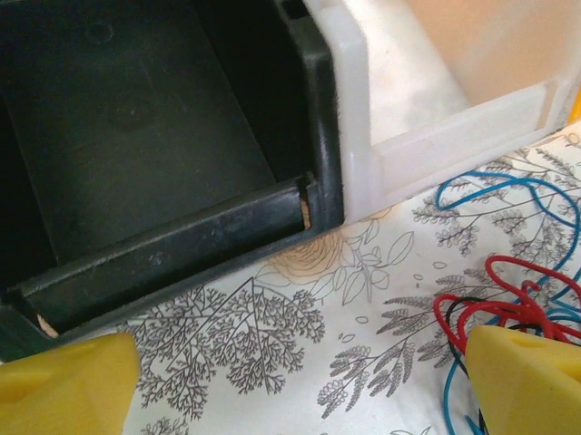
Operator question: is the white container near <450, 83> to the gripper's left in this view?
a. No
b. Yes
a. No

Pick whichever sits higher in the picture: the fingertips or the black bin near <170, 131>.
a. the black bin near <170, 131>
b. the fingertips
a. the black bin near <170, 131>

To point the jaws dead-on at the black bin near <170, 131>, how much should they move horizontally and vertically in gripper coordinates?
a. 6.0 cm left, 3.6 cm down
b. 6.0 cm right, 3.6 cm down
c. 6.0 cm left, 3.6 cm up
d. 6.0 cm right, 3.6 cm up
c. 6.0 cm left, 3.6 cm up

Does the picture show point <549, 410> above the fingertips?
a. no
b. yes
a. no

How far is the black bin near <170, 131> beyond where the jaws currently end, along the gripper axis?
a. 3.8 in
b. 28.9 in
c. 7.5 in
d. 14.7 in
a. 3.8 in

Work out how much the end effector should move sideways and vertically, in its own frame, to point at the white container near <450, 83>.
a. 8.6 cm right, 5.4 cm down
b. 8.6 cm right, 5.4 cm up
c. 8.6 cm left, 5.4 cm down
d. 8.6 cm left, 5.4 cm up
b. 8.6 cm right, 5.4 cm up

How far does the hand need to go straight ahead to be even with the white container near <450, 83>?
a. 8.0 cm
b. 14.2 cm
b. 14.2 cm

